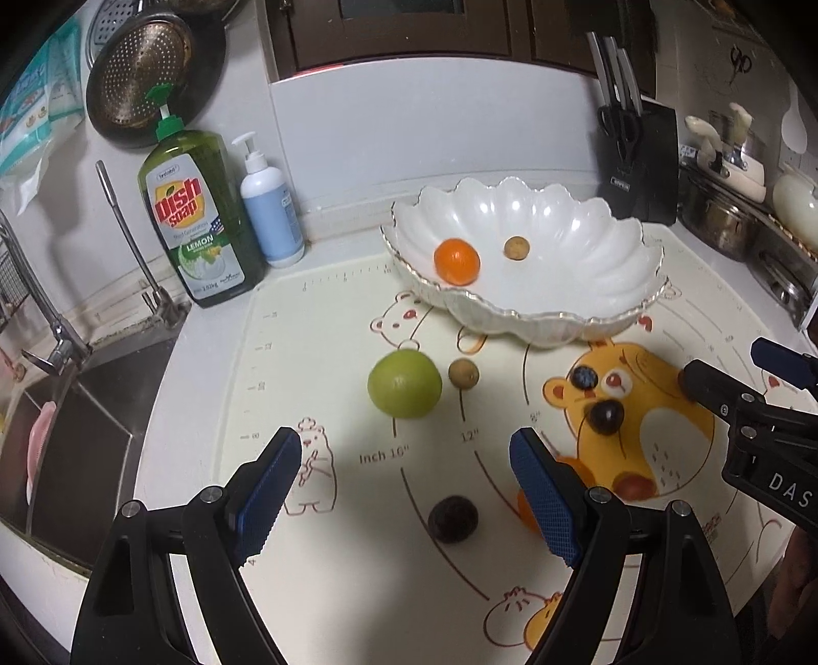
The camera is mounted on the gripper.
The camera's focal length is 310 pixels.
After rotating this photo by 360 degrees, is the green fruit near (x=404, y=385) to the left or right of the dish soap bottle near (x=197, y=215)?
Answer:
right
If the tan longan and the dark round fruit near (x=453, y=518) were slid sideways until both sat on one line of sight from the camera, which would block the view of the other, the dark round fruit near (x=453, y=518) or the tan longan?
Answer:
the dark round fruit
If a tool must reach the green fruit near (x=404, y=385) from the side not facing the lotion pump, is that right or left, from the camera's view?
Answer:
right
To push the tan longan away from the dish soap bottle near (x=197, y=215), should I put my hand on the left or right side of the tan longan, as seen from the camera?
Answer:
left
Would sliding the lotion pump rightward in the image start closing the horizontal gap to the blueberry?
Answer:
yes
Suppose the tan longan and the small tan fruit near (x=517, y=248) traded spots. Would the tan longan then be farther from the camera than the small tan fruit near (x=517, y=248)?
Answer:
yes
